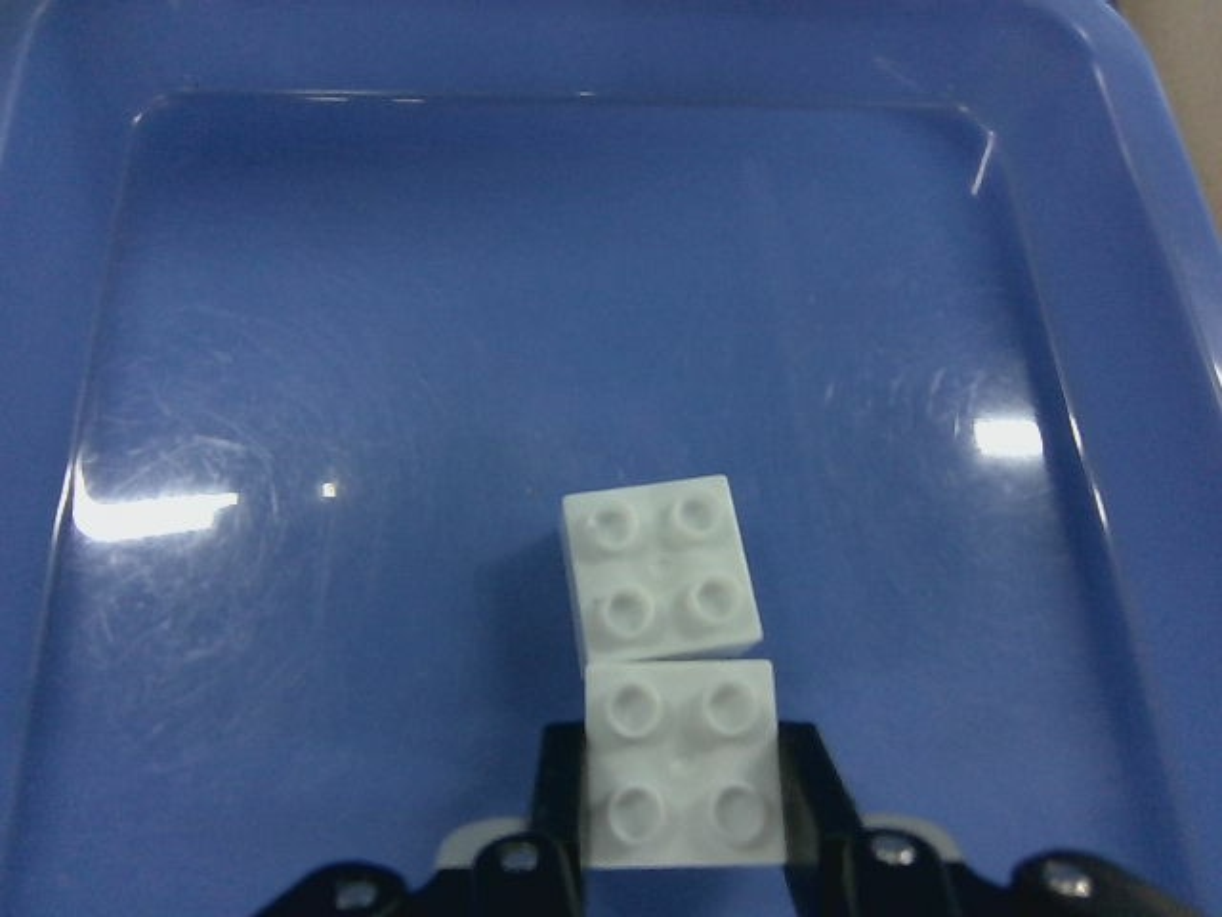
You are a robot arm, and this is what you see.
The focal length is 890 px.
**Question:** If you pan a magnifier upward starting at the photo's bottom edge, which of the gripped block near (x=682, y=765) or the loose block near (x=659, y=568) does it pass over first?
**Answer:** the gripped block

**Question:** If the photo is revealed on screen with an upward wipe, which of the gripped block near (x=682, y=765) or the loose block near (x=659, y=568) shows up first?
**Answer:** the gripped block

